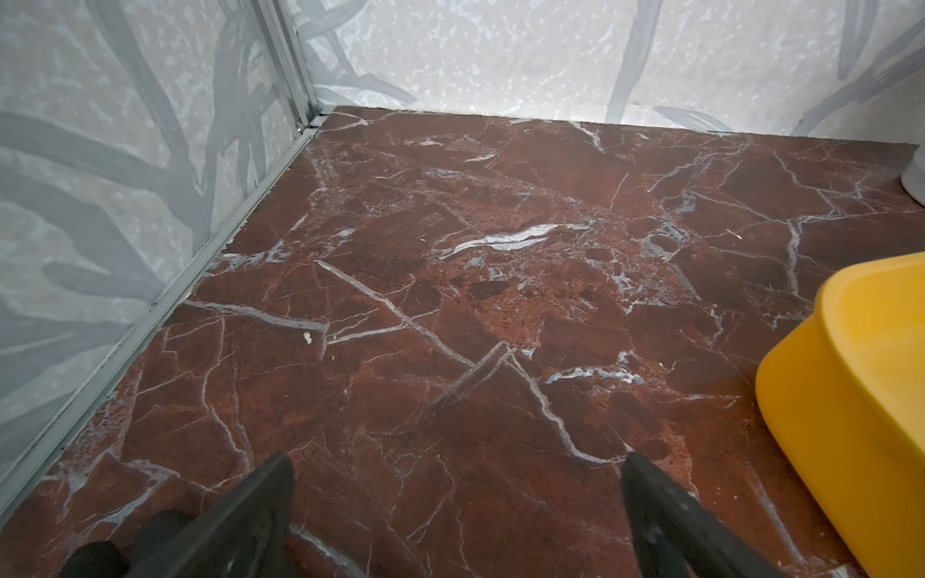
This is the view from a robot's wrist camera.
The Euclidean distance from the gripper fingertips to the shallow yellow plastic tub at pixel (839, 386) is 0.152 metres.
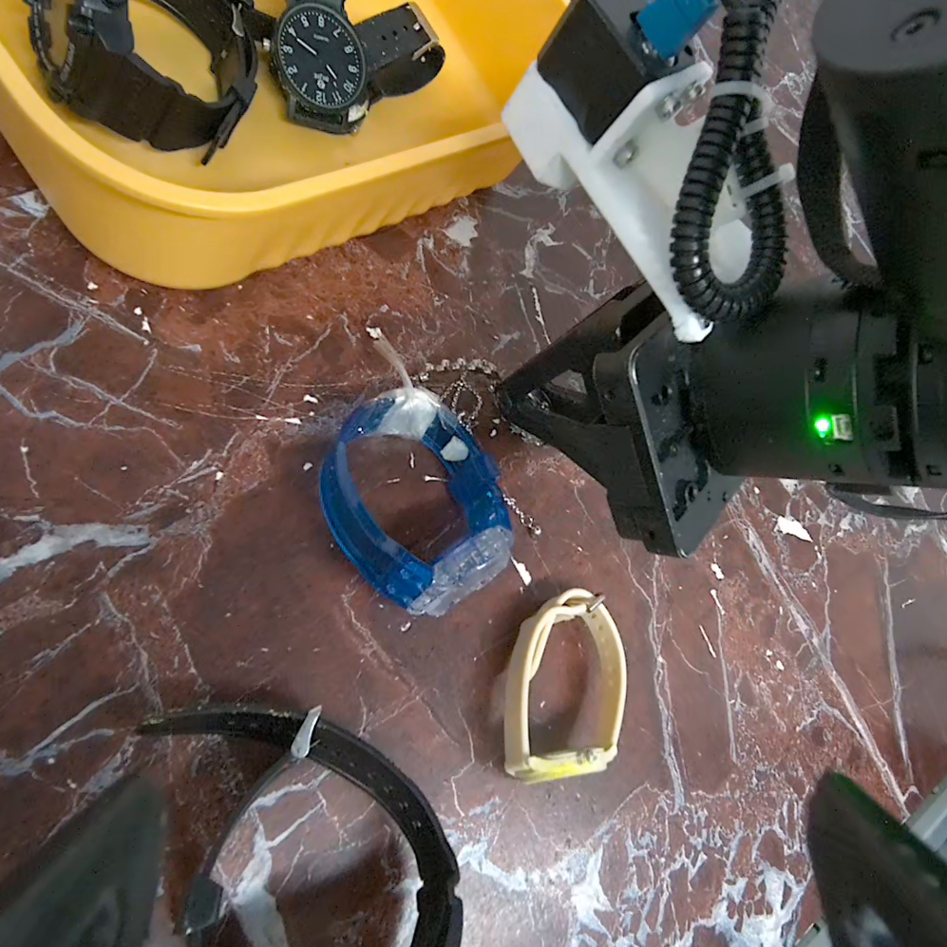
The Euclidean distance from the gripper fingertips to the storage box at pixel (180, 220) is 0.168 metres.
